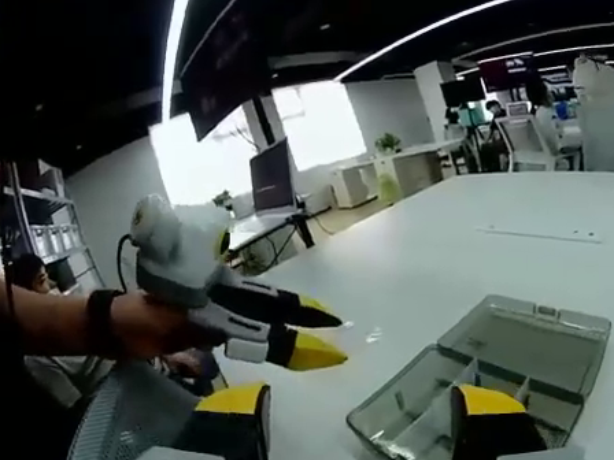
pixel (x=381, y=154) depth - 432.5 cm
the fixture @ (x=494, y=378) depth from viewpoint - 18.5 cm
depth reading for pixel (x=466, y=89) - 322.3 cm
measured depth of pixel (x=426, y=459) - 16.6 cm
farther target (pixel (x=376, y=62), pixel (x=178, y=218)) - Pixel (x=376, y=62)
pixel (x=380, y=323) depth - 39.3 cm
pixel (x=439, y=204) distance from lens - 86.6 cm
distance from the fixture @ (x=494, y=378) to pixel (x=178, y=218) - 28.2 cm
